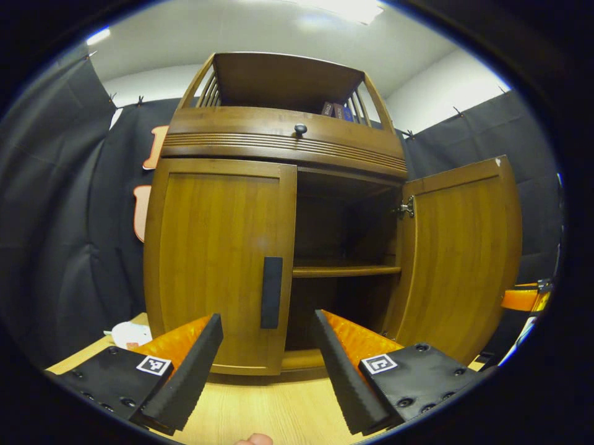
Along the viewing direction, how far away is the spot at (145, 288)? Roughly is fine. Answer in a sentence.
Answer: I'd say 0.28 metres.
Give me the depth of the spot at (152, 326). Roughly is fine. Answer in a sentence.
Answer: I'd estimate 0.28 metres.
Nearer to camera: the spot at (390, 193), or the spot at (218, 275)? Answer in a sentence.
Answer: The spot at (218, 275) is nearer the lens.
